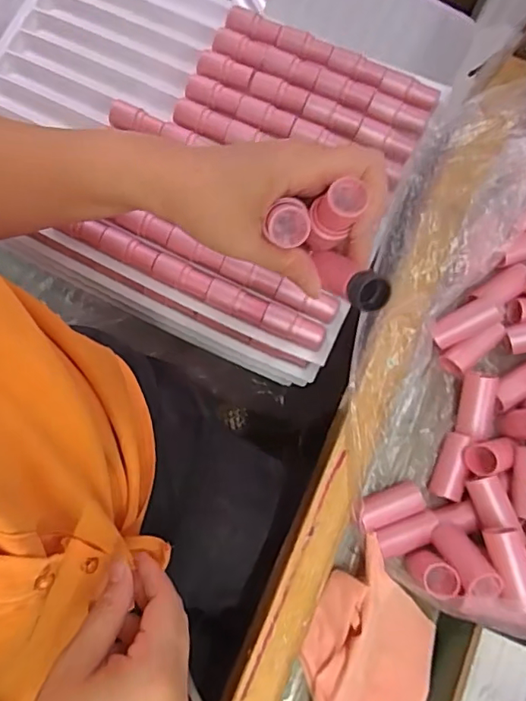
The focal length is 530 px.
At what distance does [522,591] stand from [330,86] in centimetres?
45.2

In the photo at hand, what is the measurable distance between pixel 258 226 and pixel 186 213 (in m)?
0.04

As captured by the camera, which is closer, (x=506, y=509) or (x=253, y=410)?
(x=506, y=509)

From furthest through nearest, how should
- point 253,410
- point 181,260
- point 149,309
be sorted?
point 253,410 > point 149,309 > point 181,260

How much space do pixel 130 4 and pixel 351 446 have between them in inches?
19.98

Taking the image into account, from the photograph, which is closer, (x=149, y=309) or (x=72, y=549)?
(x=72, y=549)

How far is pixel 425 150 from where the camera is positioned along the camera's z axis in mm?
404

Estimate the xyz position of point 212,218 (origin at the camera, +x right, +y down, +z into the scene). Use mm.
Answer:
(-33, -76, 298)

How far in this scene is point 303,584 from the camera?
365 mm

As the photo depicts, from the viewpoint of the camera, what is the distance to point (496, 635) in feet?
1.15

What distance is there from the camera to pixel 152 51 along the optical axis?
0.53 m

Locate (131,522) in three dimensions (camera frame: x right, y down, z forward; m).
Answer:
(-0.105, 0.131, 0.395)

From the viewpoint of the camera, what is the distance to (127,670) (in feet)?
0.84

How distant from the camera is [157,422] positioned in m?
0.46

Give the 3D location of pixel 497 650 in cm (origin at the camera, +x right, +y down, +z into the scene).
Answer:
(13.3, 17.8, 35.0)

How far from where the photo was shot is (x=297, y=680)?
379mm

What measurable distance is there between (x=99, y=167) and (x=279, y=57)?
0.32 meters

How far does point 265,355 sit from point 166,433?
0.13m

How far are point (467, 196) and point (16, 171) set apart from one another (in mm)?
306

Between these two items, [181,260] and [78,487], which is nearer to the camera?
[78,487]

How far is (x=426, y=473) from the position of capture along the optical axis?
16.26 inches

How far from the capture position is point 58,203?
0.31 meters

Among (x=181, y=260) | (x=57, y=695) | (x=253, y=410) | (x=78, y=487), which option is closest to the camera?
(x=57, y=695)
